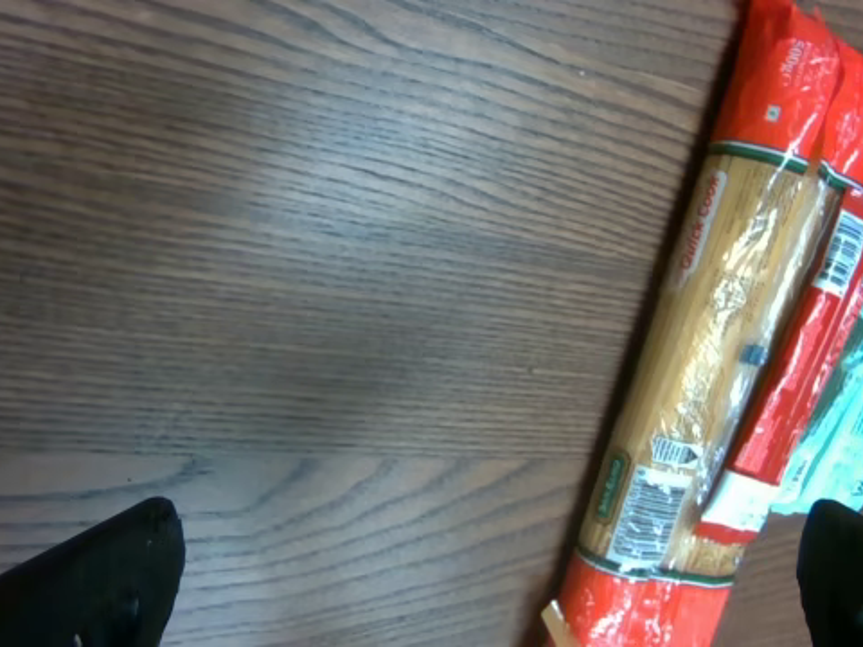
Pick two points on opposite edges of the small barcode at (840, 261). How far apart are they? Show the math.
Actual size ≈ 3.2 cm
Opposite edges: (829, 292), (857, 218)
Size in the image = √((857 - 829)² + (292 - 218)²) = 79 px
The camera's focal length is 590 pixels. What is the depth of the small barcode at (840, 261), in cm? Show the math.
Distance = focal length × actual size / size in the image = 590 × 3.2 / 79 = 23.9 cm
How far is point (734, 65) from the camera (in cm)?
24.5
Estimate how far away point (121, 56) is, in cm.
16.9
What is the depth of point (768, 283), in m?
0.234
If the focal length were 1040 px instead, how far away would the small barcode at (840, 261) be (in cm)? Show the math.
Distance = focal length × actual size / size in the image = 1040 × 3.2 / 79 = 42.1 cm
